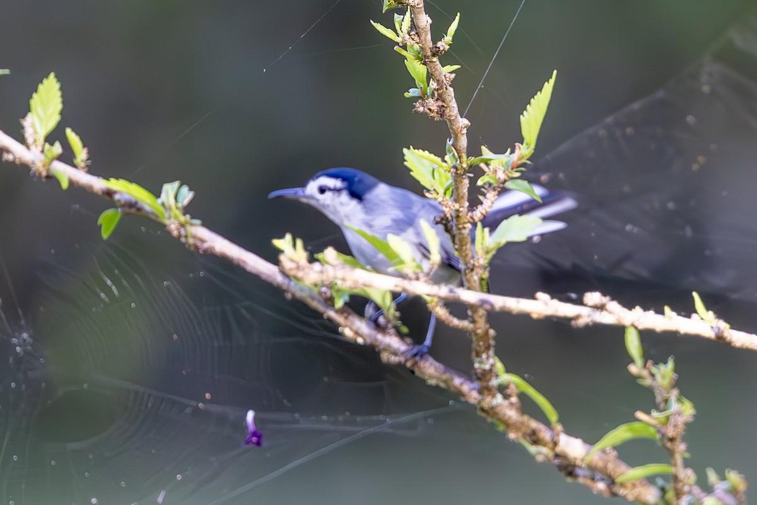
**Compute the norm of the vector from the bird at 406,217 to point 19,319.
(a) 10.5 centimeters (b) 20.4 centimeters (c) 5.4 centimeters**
(b)

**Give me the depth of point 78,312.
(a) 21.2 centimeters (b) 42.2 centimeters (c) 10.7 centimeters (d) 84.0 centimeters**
(b)

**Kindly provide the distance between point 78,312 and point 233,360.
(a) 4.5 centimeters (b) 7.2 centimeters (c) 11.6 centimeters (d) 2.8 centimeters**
(b)

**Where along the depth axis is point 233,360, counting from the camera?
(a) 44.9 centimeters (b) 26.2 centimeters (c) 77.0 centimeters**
(a)

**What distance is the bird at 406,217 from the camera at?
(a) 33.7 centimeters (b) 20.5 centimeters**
(a)

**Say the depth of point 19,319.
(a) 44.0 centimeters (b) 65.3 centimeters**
(a)

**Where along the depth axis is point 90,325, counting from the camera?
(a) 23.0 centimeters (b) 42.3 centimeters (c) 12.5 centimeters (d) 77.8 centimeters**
(b)

